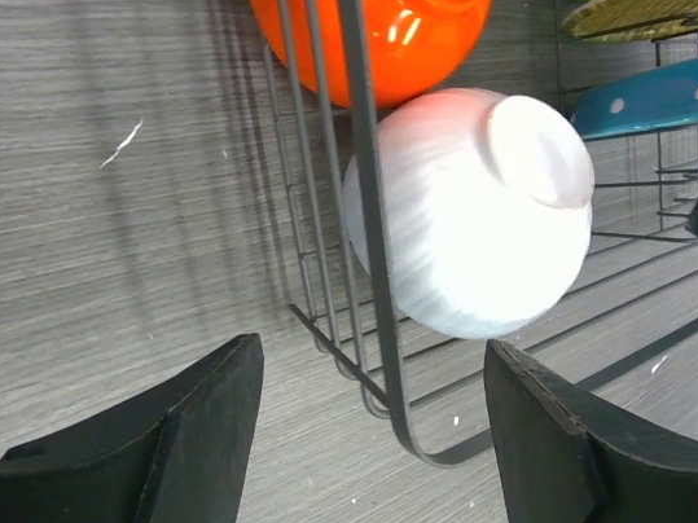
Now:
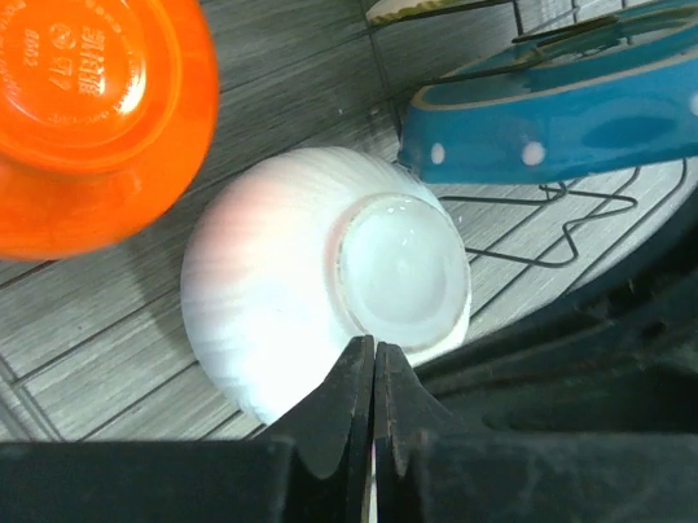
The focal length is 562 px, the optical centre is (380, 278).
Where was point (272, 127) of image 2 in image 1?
hidden
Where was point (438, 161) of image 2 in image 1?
[616, 110]
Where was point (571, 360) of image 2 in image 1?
moved
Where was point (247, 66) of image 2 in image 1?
hidden
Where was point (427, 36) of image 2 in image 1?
[588, 68]
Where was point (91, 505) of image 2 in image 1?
on the gripper
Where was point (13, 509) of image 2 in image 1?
on the gripper
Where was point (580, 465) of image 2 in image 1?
on the gripper
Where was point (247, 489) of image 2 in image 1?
on the gripper
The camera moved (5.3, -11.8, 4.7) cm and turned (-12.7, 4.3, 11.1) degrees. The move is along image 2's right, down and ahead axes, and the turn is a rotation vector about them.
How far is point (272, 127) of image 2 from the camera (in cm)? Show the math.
Match in image 1: hidden, so can't triangulate
Depth ≈ 25.2 cm
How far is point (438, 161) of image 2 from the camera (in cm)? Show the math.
Match in image 1: (616, 110)
Lens distortion: small
With the camera's turn undone = (616, 110) rotated by (12.7, -4.3, -11.1) degrees = (538, -74)
Shift in y = -74 - 161 = -235 px
Pixels from centre = -74 - 278 = -352 px
Depth = (focal length × move down - pixels from centre × move ahead) / shift = (562 × (-11.8) - (-352) × 4.7) / (-235) = (-6631.6 - (-1654.4)) / (-235) = -4977.2 / (-235) = 21.2 cm
